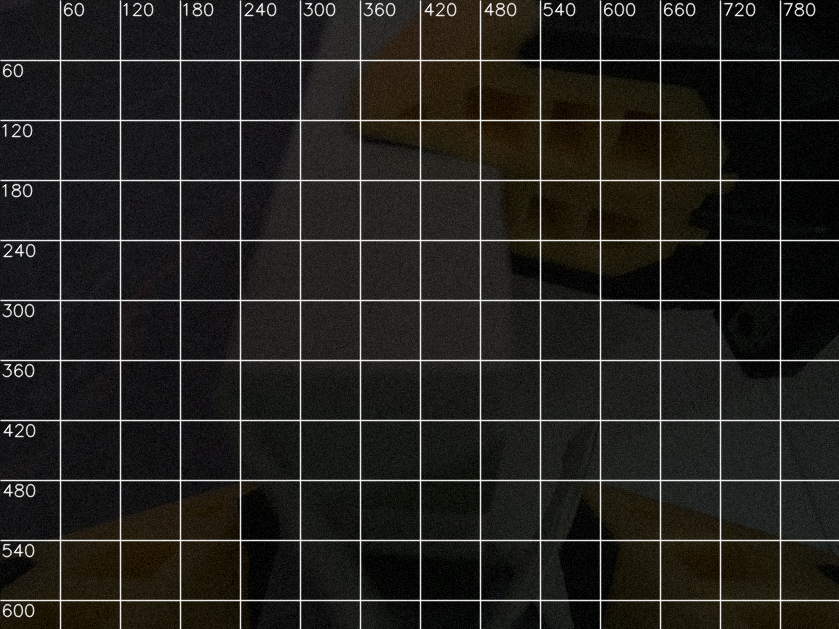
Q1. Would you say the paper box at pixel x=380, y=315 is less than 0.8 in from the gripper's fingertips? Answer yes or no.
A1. no

